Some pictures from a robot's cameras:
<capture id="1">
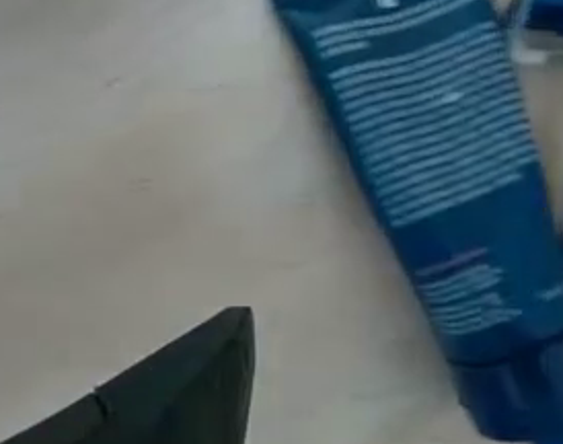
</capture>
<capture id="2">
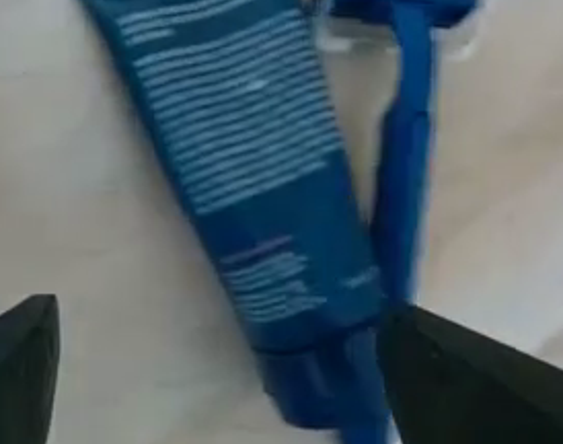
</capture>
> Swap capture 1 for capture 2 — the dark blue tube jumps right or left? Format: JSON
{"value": "left"}
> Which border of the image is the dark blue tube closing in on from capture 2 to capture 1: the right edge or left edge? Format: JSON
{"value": "right edge"}
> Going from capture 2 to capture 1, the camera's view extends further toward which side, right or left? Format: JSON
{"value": "left"}
